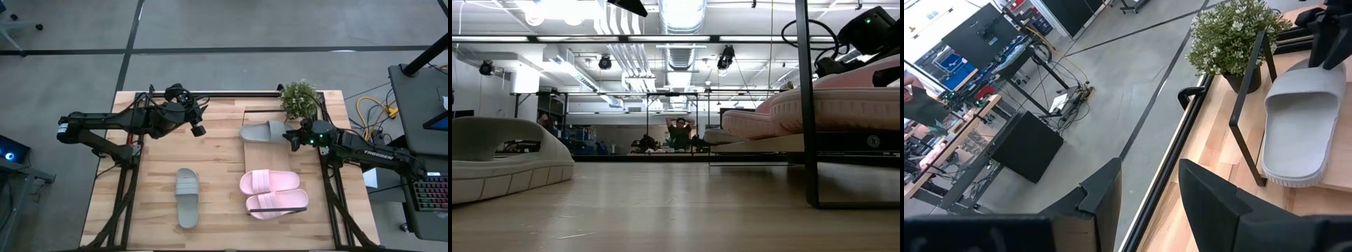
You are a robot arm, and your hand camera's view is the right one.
Please find the distance between the potted plant at column 1233, row 35 and the gripper's fingertips. Reply in plain English.
Answer: The straight-line distance between the gripper tips and the potted plant at column 1233, row 35 is 40.2 cm.
